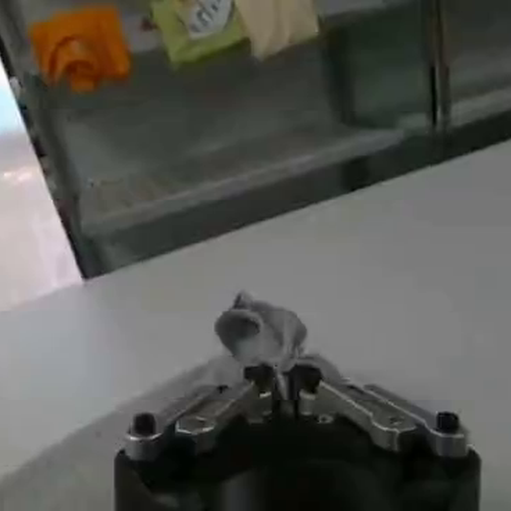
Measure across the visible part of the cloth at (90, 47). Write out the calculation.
True size: about 17.9 cm
Edge pixels: (39, 63), (124, 38)
Size in pixels = sqrt((124 - 39)^2 + (63 - 38)^2) = 89 px
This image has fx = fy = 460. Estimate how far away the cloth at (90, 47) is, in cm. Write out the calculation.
Depth = focal length * true size / size in pixels = 460 * 17.9 / 89 = 92.5 cm
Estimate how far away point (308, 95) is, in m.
1.529
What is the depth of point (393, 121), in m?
1.339
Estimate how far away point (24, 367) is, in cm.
39.8
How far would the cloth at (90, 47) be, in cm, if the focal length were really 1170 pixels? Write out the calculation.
Depth = focal length * true size / size in pixels = 1170 * 17.9 / 89 = 235.3 cm
